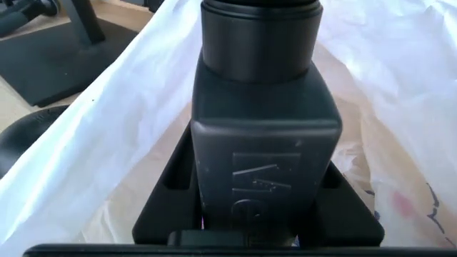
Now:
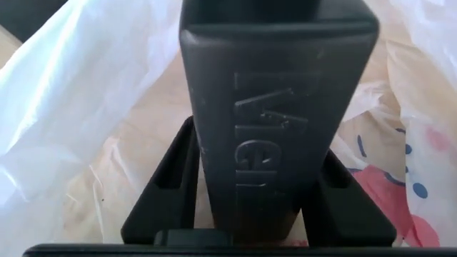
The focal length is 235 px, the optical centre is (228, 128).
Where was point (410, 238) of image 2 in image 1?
out of view
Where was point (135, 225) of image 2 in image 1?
on the gripper
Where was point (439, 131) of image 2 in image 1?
[404, 196]
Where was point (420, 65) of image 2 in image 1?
[385, 135]
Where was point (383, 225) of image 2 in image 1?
on the gripper
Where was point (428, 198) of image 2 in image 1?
out of view
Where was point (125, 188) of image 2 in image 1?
hidden
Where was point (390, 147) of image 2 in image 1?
hidden
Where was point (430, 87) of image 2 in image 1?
[394, 155]
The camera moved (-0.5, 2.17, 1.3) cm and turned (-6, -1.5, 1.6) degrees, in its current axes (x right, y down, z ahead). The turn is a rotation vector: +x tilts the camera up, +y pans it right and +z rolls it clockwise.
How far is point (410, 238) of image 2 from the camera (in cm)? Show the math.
In image 1: out of view, so can't triangulate
Depth ≈ 10.1 cm
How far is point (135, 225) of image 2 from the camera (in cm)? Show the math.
In image 1: it moves with the camera, so can't triangulate
Depth ≈ 6.7 cm
